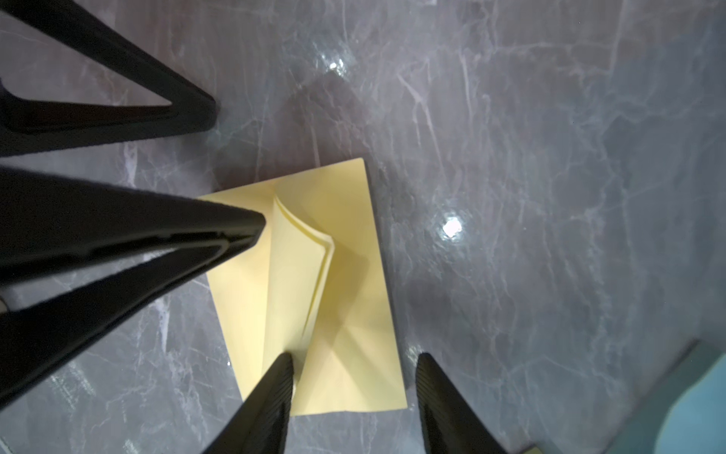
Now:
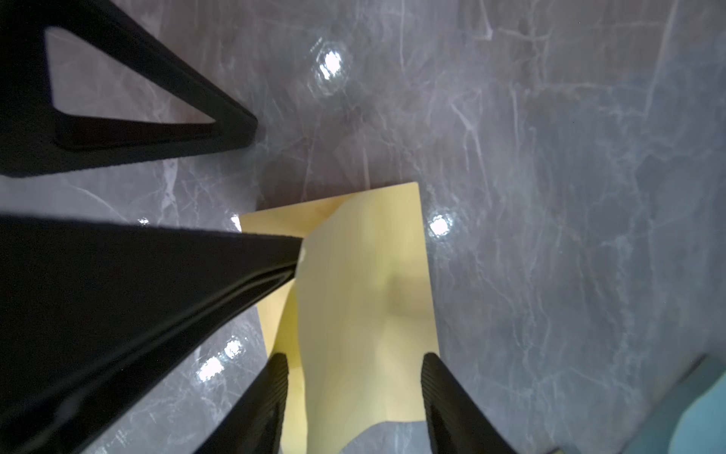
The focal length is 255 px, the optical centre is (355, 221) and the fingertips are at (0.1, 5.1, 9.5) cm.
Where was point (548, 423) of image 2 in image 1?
[522, 417]
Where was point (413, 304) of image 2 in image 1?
[366, 287]
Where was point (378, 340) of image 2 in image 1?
[332, 326]
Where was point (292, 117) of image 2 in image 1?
[241, 100]
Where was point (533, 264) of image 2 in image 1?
[495, 243]
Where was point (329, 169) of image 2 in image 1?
[279, 151]
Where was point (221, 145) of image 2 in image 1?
[178, 127]
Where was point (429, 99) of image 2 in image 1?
[375, 72]
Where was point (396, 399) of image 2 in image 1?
[356, 389]
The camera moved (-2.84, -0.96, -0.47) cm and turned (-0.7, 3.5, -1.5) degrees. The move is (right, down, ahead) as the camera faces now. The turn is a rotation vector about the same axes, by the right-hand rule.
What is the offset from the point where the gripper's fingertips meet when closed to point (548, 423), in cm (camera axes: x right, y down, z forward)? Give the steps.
Match in image 1: (522, 417)
Lens distortion: small
With the camera's turn undone = (522, 417) rotated by (0.7, -3.5, 1.5) degrees = (494, 409)
Parallax in x = 494 - 548 = -54 px
Pixels from centre = 494 - 355 = 139 px
Depth = (focal length · move right - pixels from centre · move ahead) / parallax = (255 · (-2.84) - 139 · (-0.47)) / (-54) = (-724.2 - (-65.33)) / (-54) = -658.87 / (-54) = 12.2 cm
Right of the camera ≈ 9.3 cm
Down from the camera ≈ 9.1 cm
Offset = (right, down, depth) - fingertips = (9.3, 9.1, 12.2) - (0.1, 5.1, 9.5) = (9.2, 4.0, 2.7) cm
Between the fingers? no
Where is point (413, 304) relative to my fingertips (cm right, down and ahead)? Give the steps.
Match in image 1: (366, 287)
Lens distortion: small
With the camera's turn undone = (366, 287) rotated by (0.7, -3.5, 1.5) degrees = (349, 284)
Parallax in x = 349 - 413 = -64 px
Pixels from centre = 349 - 355 = -6 px
Depth = (focal length · move right - pixels from centre · move ahead) / parallax = (255 · (-2.84) - (-6) · (-0.47)) / (-64) = (-724.2 - 2.82) / (-64) = -727.02 / (-64) = 11.4 cm
Right of the camera ≈ 2.6 cm
Down from the camera ≈ 3.5 cm
Offset = (right, down, depth) - fingertips = (2.6, 3.5, 11.4) - (0.1, 5.1, 9.5) = (2.5, -1.6, 1.9) cm
Between the fingers? no
